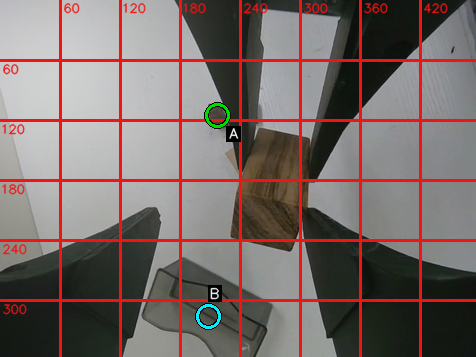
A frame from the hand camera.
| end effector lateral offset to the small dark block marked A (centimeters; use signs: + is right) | -2.3 |
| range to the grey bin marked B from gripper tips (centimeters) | 34.7 |
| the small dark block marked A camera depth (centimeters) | 38.1 |
